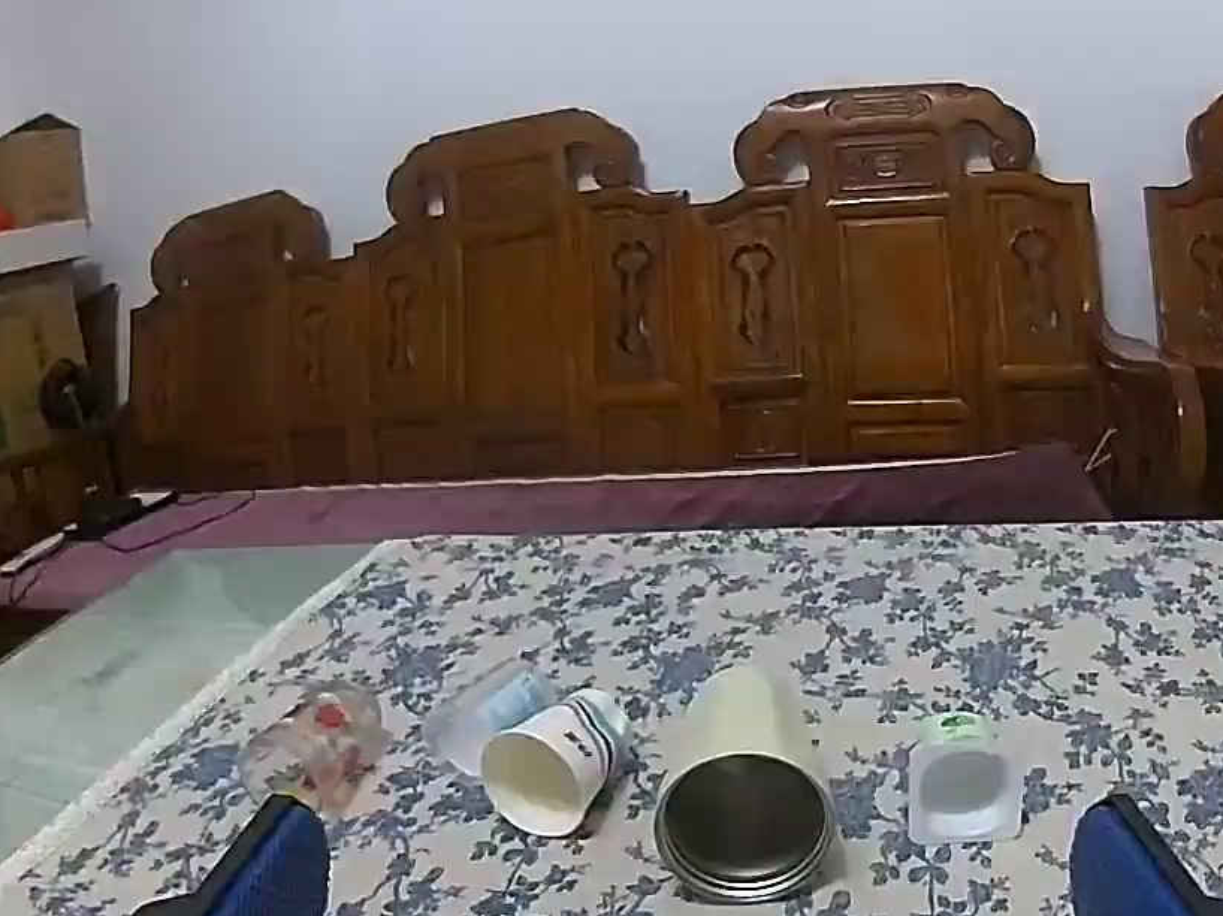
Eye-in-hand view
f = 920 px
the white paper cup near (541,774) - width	6 cm
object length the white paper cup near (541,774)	10 cm
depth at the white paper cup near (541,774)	52 cm
